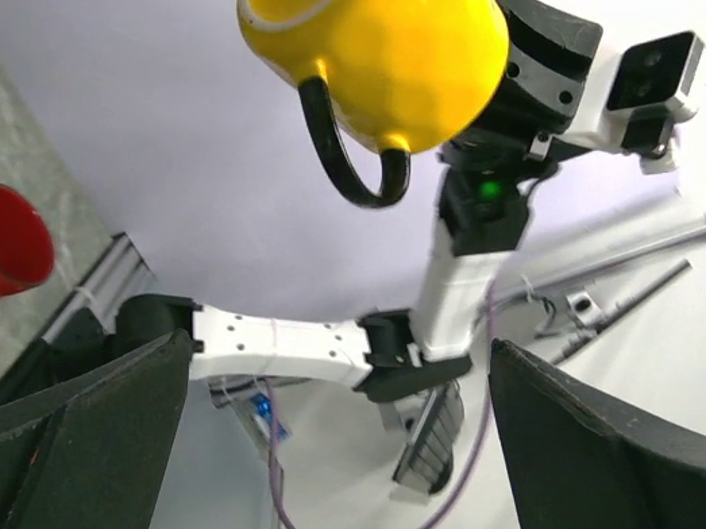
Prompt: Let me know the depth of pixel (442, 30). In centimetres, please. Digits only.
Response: 20.3

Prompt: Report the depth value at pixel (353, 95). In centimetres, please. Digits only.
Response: 20.8

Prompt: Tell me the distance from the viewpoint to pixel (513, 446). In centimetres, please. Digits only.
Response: 12.3

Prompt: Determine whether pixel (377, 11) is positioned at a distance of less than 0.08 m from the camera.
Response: no

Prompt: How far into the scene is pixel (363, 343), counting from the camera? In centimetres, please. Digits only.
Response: 57.6

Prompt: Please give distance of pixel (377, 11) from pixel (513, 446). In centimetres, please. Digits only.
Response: 15.0

